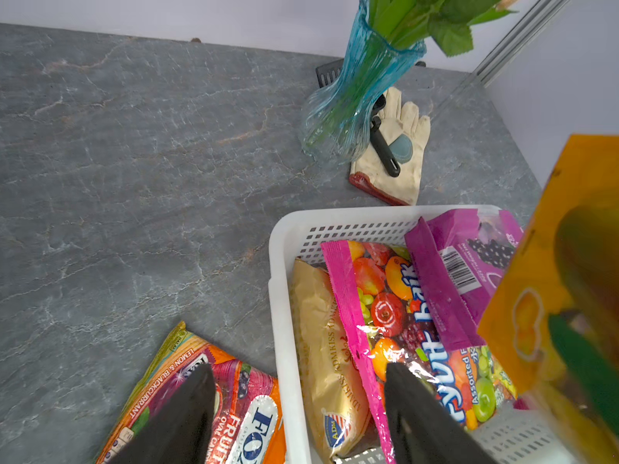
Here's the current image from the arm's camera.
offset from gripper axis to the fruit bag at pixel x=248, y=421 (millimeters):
48 to the left, 191 down
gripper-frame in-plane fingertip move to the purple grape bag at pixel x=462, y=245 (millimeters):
176 to the right, 52 down
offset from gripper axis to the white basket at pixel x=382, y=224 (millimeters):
103 to the right, 48 down
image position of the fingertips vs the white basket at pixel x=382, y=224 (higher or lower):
lower
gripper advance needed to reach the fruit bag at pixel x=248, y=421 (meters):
0.09
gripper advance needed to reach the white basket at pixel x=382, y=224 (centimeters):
22
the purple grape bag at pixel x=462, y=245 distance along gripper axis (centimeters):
18
